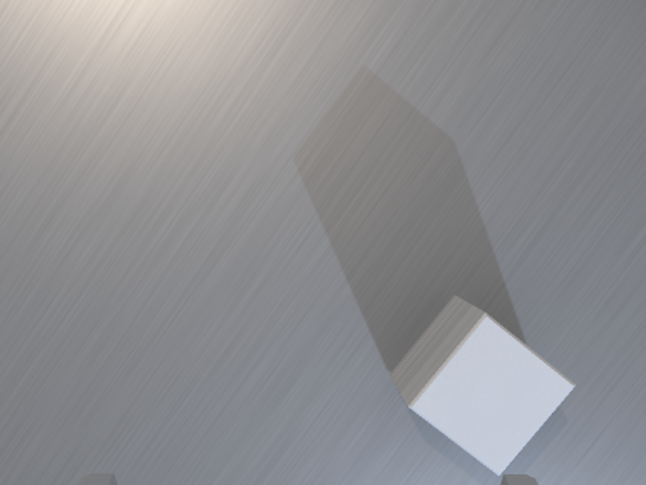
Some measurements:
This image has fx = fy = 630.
Q1. Report the depth value at the block at column 479, row 385. A rough figure will do.
A1. 170 millimeters from the camera.

Q2. How much distance separates the camera from the point at column 271, row 468? A rough figure will do.
A2. Its depth is about 202 millimeters.

Q3. How far off is the point at column 448, row 23 from whoever took this picture? A rough figure will do.
A3. It's roughly 196 millimeters from the lens.

Q4. Which is at a greater distance from the camera, the point at column 451, row 400 or the point at column 214, row 342?
A4. The point at column 214, row 342 is deeper.

Q5. How far from the block at column 479, row 385 is the point at column 271, row 468? A rough figure will do.
A5. ~76 millimeters

Q6. From where this photo was taken, how far away is the point at column 165, row 409? A rough figure will do.
A6. Maybe 199 millimeters.

Q7. Can you tell how far the point at column 503, row 124 is from the camera? A rough figure will do.
A7. About 199 millimeters from the camera.

